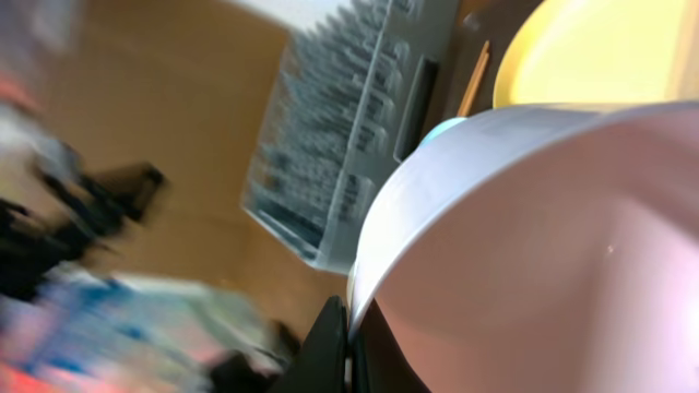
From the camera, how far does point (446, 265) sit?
0.14 metres

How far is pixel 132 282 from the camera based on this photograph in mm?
970

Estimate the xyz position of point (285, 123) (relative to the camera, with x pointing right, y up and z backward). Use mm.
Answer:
(-152, 178, -889)

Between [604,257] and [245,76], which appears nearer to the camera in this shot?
[604,257]

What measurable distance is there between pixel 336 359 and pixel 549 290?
4.38 inches

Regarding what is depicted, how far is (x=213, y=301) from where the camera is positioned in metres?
1.07

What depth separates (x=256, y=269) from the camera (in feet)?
3.40

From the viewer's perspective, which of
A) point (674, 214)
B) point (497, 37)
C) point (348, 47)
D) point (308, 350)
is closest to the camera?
point (308, 350)

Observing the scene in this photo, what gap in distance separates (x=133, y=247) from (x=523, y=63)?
1004mm

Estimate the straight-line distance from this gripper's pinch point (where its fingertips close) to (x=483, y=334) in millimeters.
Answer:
72

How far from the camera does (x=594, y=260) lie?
0.13 m

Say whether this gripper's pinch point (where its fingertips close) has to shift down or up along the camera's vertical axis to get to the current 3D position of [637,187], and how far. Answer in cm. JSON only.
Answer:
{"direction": "up", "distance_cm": 3.7}

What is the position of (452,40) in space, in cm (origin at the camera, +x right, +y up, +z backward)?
(14.4, 20.9, -47.9)

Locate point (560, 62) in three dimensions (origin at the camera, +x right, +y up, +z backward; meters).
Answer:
(0.200, 0.123, -0.328)

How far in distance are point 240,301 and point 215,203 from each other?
0.33 metres

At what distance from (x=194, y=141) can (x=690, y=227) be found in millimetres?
1015

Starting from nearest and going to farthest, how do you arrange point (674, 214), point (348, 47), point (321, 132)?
point (674, 214) → point (348, 47) → point (321, 132)

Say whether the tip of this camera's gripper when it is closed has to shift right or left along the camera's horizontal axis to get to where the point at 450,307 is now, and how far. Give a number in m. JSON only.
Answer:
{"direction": "right", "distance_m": 0.041}

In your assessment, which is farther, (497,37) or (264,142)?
(264,142)

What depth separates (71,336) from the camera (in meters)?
0.94

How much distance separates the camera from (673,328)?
11.7 cm

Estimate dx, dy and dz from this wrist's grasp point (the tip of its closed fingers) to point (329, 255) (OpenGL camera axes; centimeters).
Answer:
(-2.2, -4.4, -36.4)

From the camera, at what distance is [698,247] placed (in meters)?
0.11

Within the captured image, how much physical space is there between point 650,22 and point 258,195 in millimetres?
768

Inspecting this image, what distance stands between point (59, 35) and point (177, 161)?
37.8 cm

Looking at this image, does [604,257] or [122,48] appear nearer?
[604,257]

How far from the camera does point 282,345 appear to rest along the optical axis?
711 mm
